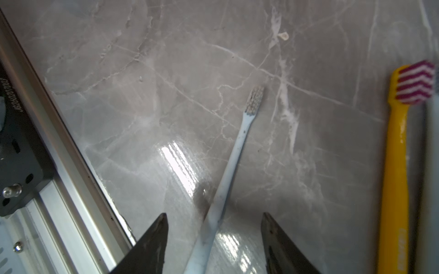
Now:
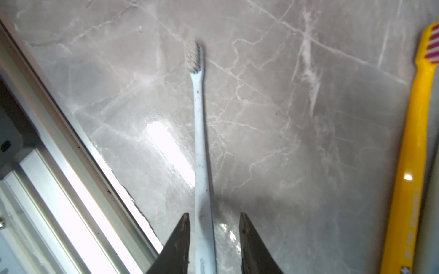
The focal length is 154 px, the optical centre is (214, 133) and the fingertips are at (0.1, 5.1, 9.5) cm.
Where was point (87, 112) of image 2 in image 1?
[96, 149]
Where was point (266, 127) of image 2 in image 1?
[250, 163]
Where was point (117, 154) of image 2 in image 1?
[118, 186]
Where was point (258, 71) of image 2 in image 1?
[240, 112]
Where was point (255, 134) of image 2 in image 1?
[239, 170]
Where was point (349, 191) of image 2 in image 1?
[334, 228]
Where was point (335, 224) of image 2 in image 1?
[323, 263]
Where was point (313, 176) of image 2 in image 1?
[297, 212]
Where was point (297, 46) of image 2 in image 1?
[275, 89]
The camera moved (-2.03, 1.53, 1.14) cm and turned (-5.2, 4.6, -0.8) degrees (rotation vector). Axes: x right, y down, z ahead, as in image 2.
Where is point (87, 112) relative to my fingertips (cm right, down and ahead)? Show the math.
Match in image 1: (96, 149)
Lens distortion: small, but non-square pixels can throw off triangulation
Estimated depth ≈ 12.5 cm
Right of the camera = (x - centre x) × depth / focal length = (87 - 214) × 12.5 / 154 = -10.3 cm
Down from the camera = (y - centre y) × depth / focal length = (112 - 133) × 12.5 / 154 = -1.7 cm
From the fingertips = (right, down, depth) - fingertips = (-10.3, -1.7, 12.5) - (0.1, 5.1, 9.5) = (-10.4, -6.8, 3.0) cm
Between the fingers? no
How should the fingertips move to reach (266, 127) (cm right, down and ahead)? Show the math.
Match in image 1: (250, 163)
Lens distortion: small
With the camera's turn undone = (250, 163) rotated by (5.2, -4.6, 0.8) degrees = (236, 149)
Parallax in x = 236 - 266 = -30 px
Pixels from centre = 236 - 214 = 22 px
Depth = (focal length × move right - pixels from centre × move ahead) / parallax = (154 × (-2.03) - 22 × 1.14) / (-30) = (-312.62 - 25.08) / (-30) = -337.7 / (-30) = 11.3 cm
Right of the camera = (x - centre x) × depth / focal length = (266 - 214) × 11.3 / 154 = 3.8 cm
Down from the camera = (y - centre y) × depth / focal length = (127 - 133) × 11.3 / 154 = -0.4 cm
From the fingertips = (right, down, depth) - fingertips = (3.8, -0.4, 11.3) - (0.1, 5.1, 9.5) = (3.7, -5.5, 1.8) cm
Between the fingers? no
